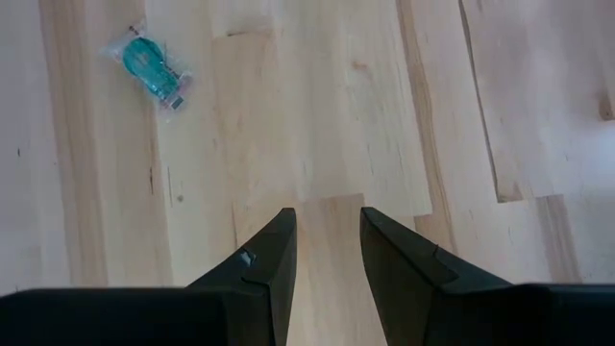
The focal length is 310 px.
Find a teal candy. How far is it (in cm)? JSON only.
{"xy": [144, 57], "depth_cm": 20.7}
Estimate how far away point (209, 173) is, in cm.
21.2
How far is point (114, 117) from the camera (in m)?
0.216
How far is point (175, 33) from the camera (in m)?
0.220
